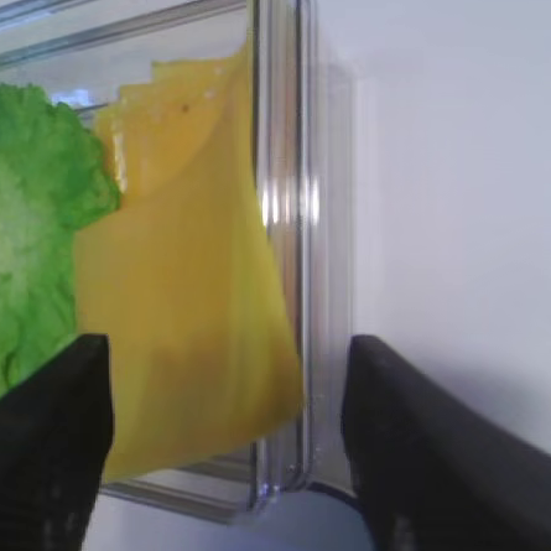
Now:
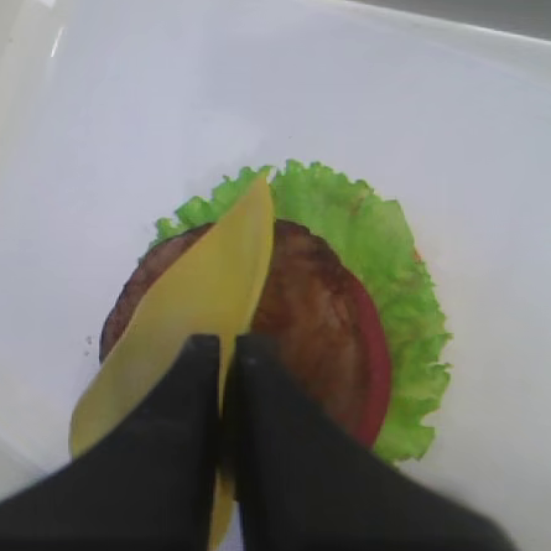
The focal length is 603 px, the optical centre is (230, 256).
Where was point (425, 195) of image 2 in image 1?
out of view
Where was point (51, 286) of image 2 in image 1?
out of view
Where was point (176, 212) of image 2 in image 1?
out of view
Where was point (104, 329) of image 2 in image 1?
out of view
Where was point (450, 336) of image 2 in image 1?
out of view
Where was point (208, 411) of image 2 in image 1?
on the gripper
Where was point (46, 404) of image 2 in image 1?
out of view
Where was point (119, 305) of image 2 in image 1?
out of view
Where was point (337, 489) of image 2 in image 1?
on the gripper
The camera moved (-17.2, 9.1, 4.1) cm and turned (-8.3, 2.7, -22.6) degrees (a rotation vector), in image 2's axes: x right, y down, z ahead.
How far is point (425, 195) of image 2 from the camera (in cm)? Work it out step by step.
In image 1: out of view, so can't triangulate
Estimated depth ≈ 21.0 cm
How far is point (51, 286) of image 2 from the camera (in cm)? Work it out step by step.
In image 1: out of view, so can't triangulate
Estimated depth ≈ 27.9 cm
